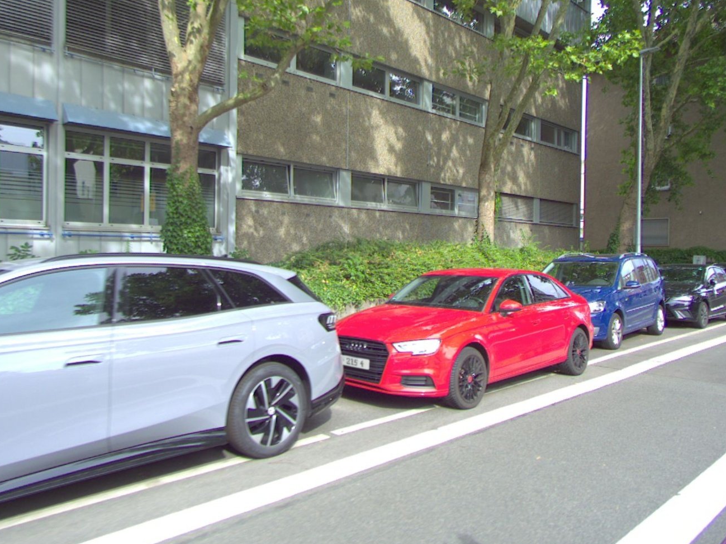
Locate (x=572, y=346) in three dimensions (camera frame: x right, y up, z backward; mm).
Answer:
(2716, -936, -7629)

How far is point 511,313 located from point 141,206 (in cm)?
956

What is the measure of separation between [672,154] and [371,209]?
58.5ft

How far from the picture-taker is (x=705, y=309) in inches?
530

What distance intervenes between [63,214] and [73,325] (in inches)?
376

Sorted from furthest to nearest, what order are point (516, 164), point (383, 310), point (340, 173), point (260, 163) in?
point (516, 164) → point (340, 173) → point (260, 163) → point (383, 310)

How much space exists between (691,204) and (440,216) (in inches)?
703

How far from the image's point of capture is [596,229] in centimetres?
3530

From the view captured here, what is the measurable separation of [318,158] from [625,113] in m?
24.3

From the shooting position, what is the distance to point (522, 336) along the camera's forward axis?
665 centimetres

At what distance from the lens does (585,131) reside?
3075 cm

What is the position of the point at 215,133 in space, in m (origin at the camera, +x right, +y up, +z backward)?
(-3.75, 3.39, -13.65)

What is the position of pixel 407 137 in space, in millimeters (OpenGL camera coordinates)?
(1592, 4699, -20251)

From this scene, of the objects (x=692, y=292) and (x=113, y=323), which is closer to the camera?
(x=113, y=323)

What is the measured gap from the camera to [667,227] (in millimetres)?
32752

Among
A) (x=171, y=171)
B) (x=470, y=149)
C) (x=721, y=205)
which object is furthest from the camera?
(x=721, y=205)

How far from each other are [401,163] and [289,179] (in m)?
4.96

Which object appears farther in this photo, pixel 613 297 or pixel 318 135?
pixel 318 135

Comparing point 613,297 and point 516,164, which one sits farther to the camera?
point 516,164

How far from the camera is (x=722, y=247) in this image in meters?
26.5

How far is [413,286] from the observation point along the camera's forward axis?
7.56m

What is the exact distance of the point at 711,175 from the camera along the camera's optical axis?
31.1 metres

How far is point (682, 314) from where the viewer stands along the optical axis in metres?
13.4
